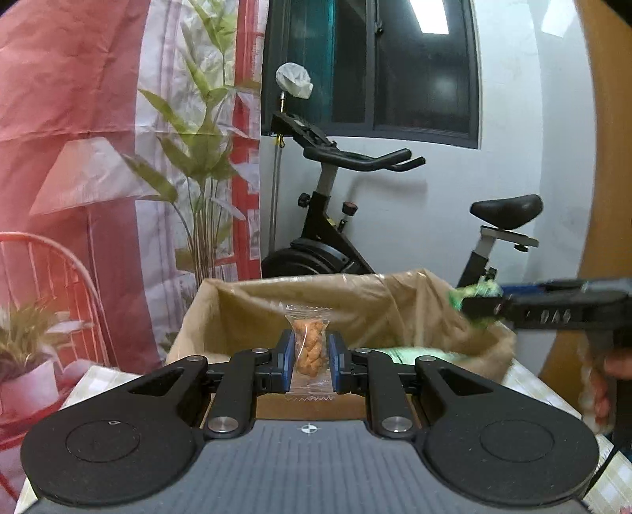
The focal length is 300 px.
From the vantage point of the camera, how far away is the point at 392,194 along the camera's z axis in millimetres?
1145

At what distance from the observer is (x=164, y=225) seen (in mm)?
570

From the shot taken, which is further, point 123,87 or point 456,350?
point 123,87

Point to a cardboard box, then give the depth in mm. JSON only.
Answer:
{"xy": [395, 312], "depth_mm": 397}

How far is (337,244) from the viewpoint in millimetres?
1028

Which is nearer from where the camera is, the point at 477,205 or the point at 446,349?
the point at 446,349

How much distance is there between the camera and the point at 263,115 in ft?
4.301

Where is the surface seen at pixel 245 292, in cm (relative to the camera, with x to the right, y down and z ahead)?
(-8.1, 3.0, 36.4)

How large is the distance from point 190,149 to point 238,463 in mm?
657

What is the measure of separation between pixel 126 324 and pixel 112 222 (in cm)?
21.7

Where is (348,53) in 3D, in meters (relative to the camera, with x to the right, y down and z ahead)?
(0.195, -1.089, 1.197)

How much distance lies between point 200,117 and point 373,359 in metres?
0.659

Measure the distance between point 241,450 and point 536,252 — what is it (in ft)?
3.905

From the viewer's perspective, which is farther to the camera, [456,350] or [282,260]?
[282,260]

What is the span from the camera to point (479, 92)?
863 millimetres

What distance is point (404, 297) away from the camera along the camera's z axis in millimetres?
393

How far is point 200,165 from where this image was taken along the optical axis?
0.613 metres

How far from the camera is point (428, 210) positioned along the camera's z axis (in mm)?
1086

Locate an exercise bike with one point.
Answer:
[340,222]
